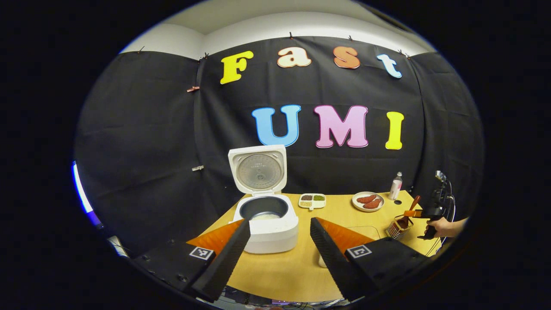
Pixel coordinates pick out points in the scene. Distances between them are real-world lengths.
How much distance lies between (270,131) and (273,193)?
1.544 ft

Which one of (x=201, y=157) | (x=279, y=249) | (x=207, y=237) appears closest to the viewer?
(x=207, y=237)

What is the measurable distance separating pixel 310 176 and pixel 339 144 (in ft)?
1.038

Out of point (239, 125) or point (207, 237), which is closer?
point (207, 237)

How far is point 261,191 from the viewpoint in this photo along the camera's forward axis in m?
0.635

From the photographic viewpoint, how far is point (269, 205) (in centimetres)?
62.0

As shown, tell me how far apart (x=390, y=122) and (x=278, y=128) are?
79.3 cm

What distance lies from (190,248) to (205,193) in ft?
3.785

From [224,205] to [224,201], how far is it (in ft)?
0.165

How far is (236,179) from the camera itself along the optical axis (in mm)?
593

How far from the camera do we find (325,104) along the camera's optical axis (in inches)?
30.22

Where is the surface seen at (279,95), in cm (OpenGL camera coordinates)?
(2.3, 46.0, -82.3)

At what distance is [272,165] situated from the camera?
1.911ft

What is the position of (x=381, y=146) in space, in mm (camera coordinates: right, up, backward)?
(713, 84, -731)

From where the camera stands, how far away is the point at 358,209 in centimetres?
59.7

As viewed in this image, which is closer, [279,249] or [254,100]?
[279,249]

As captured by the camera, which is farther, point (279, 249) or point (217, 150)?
point (217, 150)

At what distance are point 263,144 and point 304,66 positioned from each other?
2.260 feet

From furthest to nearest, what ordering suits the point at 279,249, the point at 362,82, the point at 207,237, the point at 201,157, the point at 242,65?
the point at 201,157 → the point at 242,65 → the point at 362,82 → the point at 279,249 → the point at 207,237

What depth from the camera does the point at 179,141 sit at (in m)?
0.835

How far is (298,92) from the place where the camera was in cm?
78.8

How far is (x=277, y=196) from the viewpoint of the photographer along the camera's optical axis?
2.014 ft

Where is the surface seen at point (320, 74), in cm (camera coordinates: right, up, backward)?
(28.5, 61.3, -70.8)
